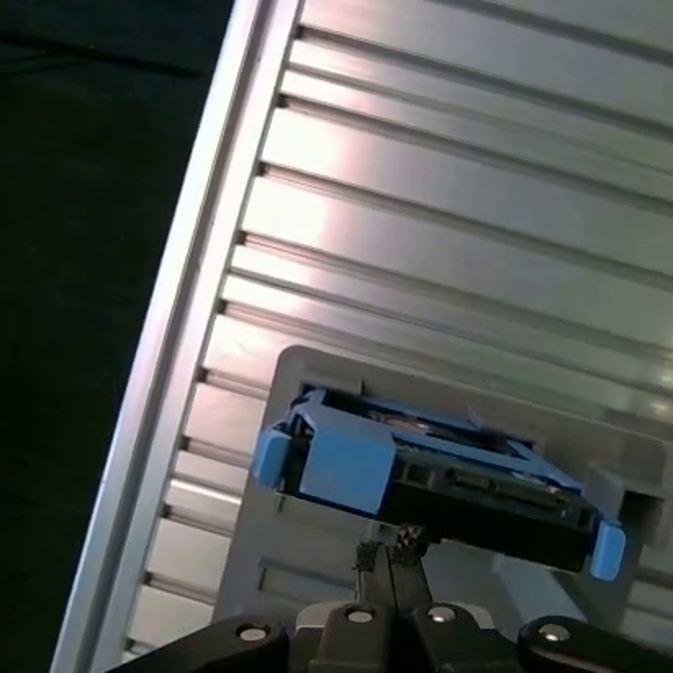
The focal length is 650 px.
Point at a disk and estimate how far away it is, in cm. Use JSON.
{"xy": [439, 475], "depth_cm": 20.5}
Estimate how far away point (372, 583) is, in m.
0.141
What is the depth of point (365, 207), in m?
0.359
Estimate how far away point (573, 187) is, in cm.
35.5
